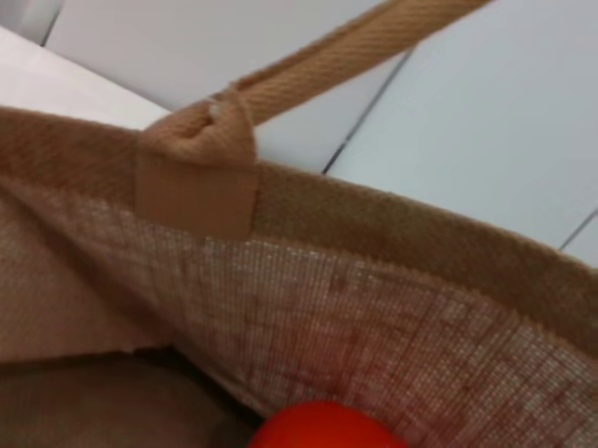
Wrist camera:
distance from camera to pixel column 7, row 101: 18.2in
